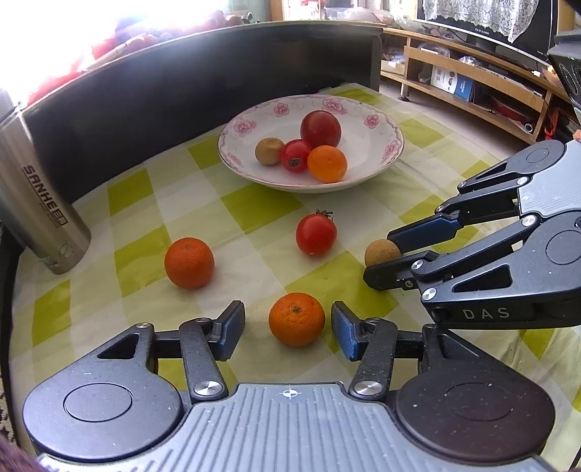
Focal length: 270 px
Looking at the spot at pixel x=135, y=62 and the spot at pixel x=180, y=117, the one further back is the spot at pixel x=180, y=117.
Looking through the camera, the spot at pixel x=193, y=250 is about 16.9 cm away.
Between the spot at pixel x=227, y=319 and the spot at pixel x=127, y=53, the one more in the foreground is the spot at pixel x=227, y=319.
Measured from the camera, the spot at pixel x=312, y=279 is 18.2 cm away.
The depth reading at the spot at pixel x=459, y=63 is 77.1 cm.
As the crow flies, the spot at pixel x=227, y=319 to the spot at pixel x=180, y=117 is 27.1 cm.
